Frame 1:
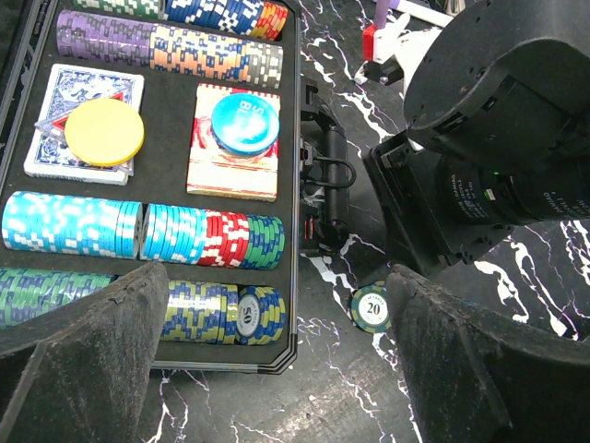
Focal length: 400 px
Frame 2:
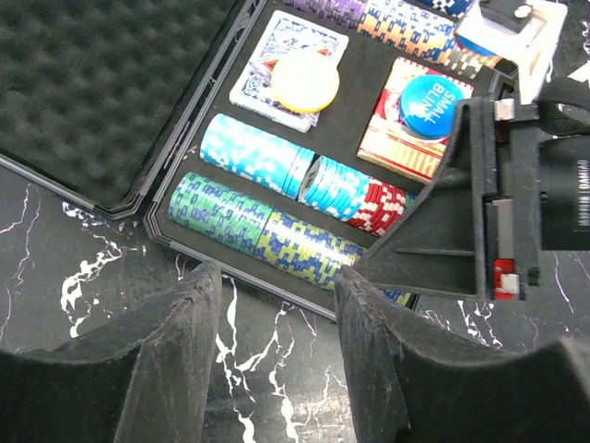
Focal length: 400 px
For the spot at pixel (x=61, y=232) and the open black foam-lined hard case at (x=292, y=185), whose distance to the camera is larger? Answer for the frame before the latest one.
open black foam-lined hard case at (x=292, y=185)
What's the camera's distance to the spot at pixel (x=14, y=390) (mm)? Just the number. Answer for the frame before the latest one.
62
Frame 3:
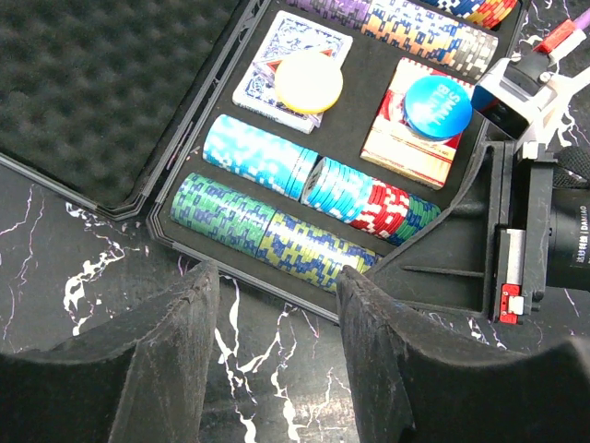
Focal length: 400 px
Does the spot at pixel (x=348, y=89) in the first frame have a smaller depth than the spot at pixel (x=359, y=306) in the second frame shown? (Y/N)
N
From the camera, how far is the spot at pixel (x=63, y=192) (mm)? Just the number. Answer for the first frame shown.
265
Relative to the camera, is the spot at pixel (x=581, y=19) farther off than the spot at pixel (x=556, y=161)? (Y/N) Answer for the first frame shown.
N
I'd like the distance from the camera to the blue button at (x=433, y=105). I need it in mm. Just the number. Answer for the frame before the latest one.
295
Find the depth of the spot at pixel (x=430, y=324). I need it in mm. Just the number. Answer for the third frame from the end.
106
